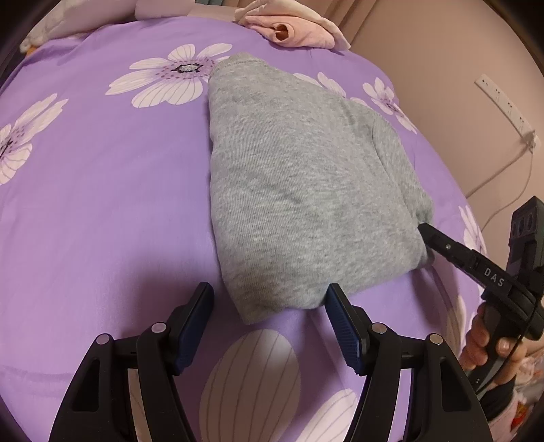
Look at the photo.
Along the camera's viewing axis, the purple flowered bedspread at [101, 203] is 11 cm out.
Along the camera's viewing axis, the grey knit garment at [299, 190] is 12 cm out.
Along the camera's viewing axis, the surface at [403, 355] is 6 cm out.
